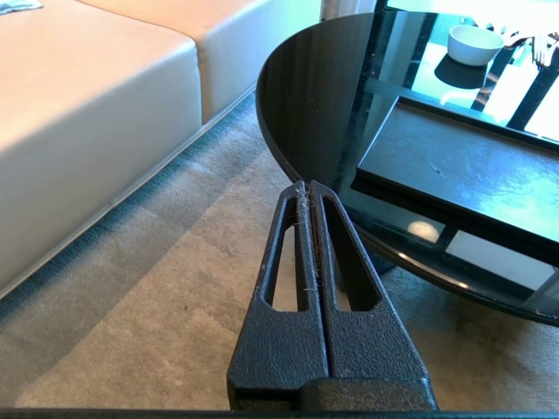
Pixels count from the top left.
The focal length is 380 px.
pixel <449, 352> distance from viewpoint: 33.4 inches
pixel <545, 106> distance from viewpoint: 29.7 inches
pixel <558, 356> distance from viewpoint: 33.7 inches
pixel <508, 347> distance from viewpoint: 34.0 inches
pixel <558, 301> distance from viewpoint: 17.2 inches
pixel <145, 199> distance from viewpoint: 44.1 inches
